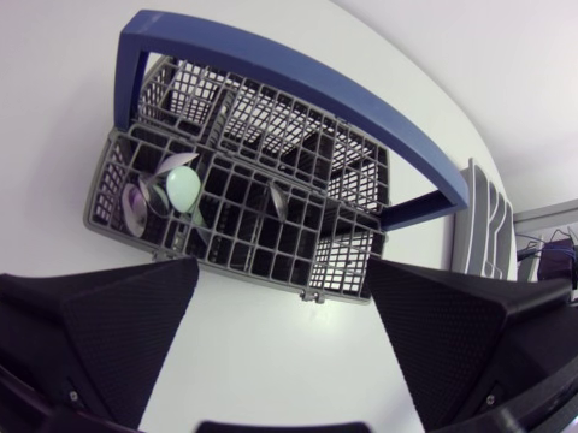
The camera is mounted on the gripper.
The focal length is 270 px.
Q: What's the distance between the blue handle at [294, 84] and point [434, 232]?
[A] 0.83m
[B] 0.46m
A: B
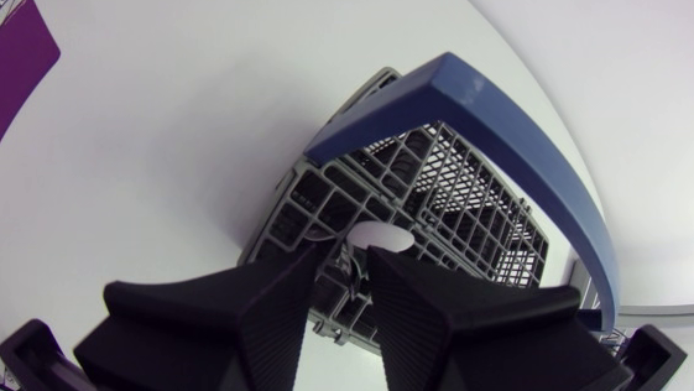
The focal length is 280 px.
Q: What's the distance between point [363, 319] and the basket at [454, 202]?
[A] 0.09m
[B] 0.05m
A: A
